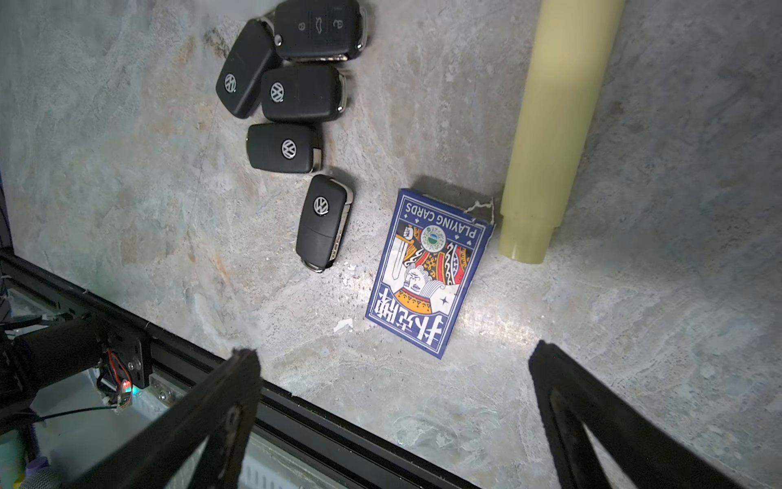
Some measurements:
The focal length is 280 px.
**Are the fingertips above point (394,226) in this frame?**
no

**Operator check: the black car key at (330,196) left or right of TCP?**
left

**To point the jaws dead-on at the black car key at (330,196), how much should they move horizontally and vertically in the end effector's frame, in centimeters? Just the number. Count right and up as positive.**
(-4.8, 2.7)

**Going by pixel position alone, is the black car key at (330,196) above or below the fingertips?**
above

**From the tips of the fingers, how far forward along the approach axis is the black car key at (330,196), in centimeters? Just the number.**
13.0

